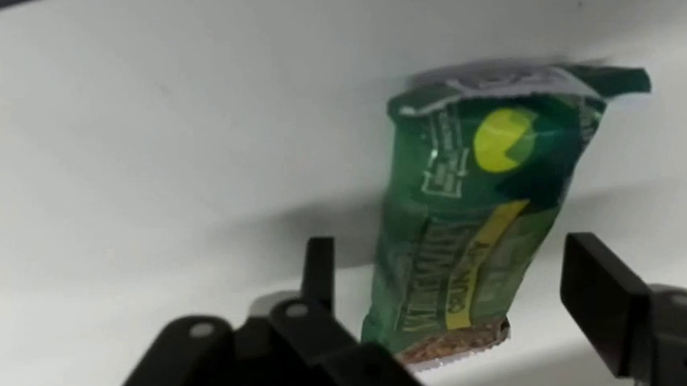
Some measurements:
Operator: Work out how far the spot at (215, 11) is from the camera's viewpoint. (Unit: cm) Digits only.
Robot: 10.8
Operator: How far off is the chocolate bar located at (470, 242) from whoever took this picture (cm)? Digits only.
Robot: 14.9
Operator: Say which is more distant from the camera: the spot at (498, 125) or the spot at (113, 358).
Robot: spot at (113, 358)
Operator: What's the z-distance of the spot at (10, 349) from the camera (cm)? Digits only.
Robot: 17.0
